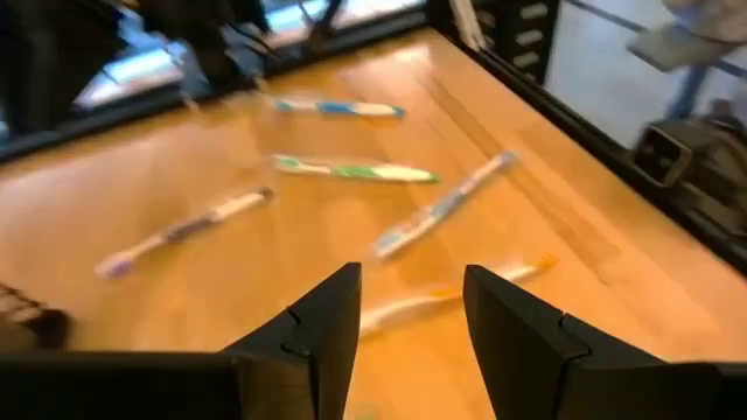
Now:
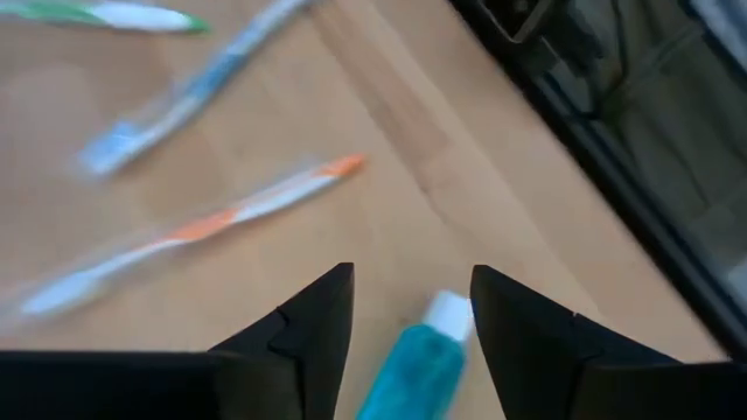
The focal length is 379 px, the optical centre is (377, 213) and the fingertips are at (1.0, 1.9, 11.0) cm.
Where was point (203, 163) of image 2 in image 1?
[442, 255]
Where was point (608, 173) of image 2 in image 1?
out of view
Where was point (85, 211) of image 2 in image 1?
[371, 276]
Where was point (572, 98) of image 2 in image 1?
[723, 224]
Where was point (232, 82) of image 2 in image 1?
[457, 210]
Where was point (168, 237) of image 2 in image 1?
[423, 295]
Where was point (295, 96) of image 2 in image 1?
[500, 219]
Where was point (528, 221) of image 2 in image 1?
[702, 312]
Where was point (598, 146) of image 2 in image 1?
out of view
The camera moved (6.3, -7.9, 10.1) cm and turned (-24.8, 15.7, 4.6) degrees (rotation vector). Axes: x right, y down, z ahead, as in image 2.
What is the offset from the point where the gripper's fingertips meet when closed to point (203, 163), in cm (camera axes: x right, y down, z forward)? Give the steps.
Match in image 1: (442, 255)
Lens distortion: small
Corrected for the turn = (442, 255) rotated by (24.8, -15.7, -4.6) degrees = (333, 85)
Disparity in x = 333 - 203 = 130 px
Pixels from centre = 333 - 377 = -44 px
Depth = (focal length · move right - pixels from centre · move ahead) / disparity = (379 · 6.3 - (-44) · 10.1) / 130 = (2387.7 - (-444.4)) / 130 = 2832.1 / 130 = 21.8 cm
Right of the camera = (x - centre x) · depth / focal length = (203 - 377) · 21.8 / 379 = -10.0 cm
Down from the camera = (y - centre y) · depth / focal length = (163 - 213) · 21.8 / 379 = -2.9 cm
From the fingertips = (right, down, depth) - fingertips = (-10.0, -2.9, 21.8) - (1.0, 1.9, 11.0) = (-11.0, -4.8, 10.8) cm
Between the fingers? no
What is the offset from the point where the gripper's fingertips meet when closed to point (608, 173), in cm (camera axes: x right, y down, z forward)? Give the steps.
Match in image 1: out of view, so can't triangulate
Depth ≈ 22.4 cm
Right of the camera ≈ 13.8 cm
Down from the camera ≈ -2.4 cm
From the fingertips = (right, down, depth) - fingertips = (13.8, -2.4, 22.4) - (1.0, 1.9, 11.0) = (12.8, -4.3, 11.4) cm
Between the fingers? no
